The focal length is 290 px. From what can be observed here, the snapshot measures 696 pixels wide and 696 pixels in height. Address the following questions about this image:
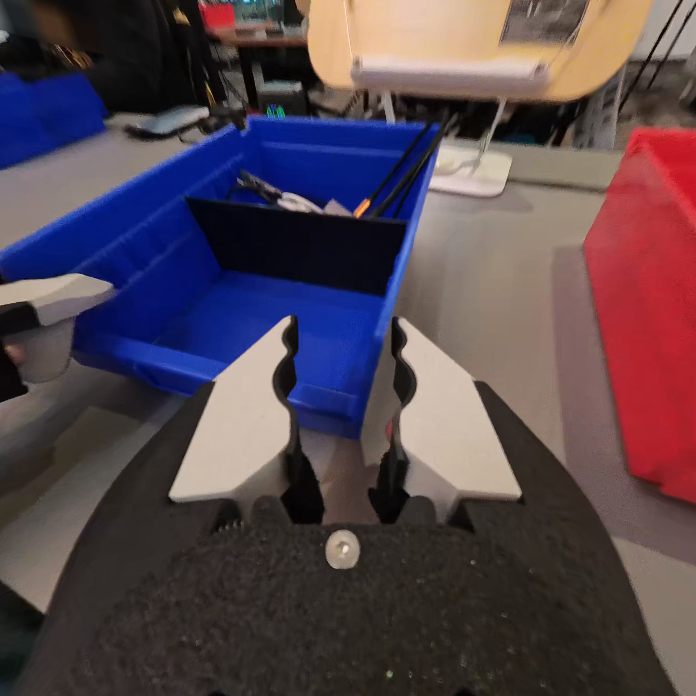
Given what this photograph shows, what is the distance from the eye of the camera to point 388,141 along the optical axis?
0.298m

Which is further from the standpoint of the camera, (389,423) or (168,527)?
(389,423)

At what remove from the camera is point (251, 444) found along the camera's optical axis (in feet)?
0.237

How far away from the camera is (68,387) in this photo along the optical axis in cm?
22.4

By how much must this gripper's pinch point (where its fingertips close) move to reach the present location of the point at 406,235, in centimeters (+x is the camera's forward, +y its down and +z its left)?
(1.7, -5.0, -3.5)

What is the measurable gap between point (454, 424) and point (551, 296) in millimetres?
264

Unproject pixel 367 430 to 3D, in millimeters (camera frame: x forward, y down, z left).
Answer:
(196, 55, -13)

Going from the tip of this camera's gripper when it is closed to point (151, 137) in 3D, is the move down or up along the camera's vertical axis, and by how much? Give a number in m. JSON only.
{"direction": "up", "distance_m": 0.431}

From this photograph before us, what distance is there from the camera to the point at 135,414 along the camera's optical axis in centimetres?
20.8

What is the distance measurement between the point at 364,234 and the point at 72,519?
0.851ft

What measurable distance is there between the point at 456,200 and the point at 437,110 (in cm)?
155.7

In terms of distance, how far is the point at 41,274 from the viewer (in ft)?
0.569

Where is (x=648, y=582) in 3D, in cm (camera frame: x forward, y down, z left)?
(14.2, 11.4, -14.6)

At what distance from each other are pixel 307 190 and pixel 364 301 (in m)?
0.182

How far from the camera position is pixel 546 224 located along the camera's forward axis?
354mm

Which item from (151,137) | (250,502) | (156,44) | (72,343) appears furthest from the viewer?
(156,44)

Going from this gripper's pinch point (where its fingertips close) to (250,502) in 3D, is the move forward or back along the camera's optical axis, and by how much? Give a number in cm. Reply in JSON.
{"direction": "back", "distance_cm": 8.8}

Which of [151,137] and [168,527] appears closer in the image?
[168,527]

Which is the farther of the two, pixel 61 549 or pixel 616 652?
pixel 61 549

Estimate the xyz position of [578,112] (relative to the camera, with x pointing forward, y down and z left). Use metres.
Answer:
(1.742, -1.406, -1.376)

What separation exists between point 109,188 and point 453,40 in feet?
1.693

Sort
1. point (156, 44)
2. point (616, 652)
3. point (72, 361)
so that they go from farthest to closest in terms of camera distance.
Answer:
point (156, 44) > point (72, 361) > point (616, 652)

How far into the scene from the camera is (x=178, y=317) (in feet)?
0.875

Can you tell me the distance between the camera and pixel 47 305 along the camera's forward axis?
0.155 m

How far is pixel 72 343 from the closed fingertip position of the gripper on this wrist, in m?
0.176

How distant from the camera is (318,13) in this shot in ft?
1.135

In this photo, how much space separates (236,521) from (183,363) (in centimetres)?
12.6
